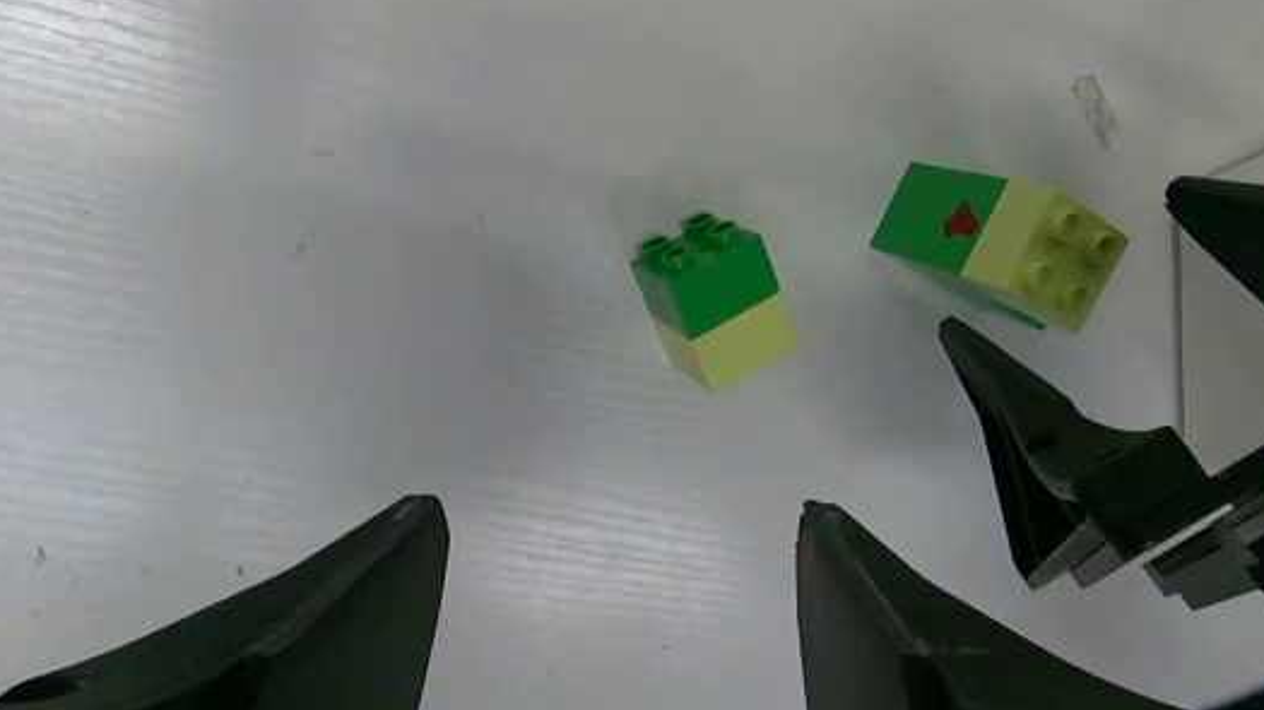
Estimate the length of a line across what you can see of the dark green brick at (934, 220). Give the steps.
Actual size ≈ 3.0 cm
Edges: (914, 260), (959, 172)
Size in the image = √((959 - 914)² + (260 - 172)²) = 99 px
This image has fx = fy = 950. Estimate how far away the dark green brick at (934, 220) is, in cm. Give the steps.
Depth = focal length · actual size / size in the image = 950 · 3.0 / 99 = 28.8 cm
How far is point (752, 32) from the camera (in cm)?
28.1
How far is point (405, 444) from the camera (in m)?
0.285
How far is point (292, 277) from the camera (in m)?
0.257
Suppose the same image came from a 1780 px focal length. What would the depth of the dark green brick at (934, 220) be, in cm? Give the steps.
Depth = focal length · actual size / size in the image = 1780 · 3.0 / 99 = 53.9 cm
